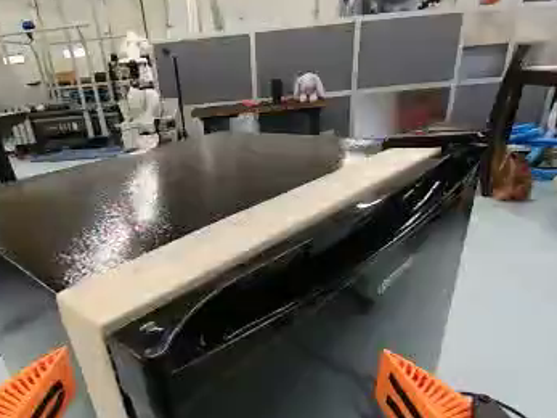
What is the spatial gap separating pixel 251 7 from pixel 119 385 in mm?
7608

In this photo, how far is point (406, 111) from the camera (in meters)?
3.881

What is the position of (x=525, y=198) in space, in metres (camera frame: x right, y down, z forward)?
(1.625, -0.039, 2.836)

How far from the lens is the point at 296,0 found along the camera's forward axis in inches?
278.72

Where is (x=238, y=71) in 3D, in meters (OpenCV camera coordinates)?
(-0.349, -1.099, 3.386)

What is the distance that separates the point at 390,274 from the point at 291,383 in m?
0.134

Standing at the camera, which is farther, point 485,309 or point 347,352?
point 485,309

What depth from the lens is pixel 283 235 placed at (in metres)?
0.252

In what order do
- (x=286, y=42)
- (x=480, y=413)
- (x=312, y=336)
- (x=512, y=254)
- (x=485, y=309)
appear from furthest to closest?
(x=286, y=42) > (x=512, y=254) > (x=485, y=309) > (x=312, y=336) > (x=480, y=413)

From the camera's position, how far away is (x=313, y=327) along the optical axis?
0.240 metres

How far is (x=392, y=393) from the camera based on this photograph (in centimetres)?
16.3

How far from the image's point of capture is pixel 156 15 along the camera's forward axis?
20.950 ft

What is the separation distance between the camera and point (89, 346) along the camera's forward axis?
0.177 metres

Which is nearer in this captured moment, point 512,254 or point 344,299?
point 344,299

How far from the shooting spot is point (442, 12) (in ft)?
12.055

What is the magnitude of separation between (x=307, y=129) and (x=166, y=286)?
3323 millimetres

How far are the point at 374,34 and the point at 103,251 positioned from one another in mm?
3771

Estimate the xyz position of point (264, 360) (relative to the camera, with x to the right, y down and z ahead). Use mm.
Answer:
(-8, 84, 203)

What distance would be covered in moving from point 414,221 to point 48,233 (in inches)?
11.78

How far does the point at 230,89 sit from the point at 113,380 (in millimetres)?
3412

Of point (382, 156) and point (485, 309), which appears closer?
point (382, 156)

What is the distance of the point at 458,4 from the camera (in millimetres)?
3768

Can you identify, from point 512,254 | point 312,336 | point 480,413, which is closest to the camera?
point 480,413
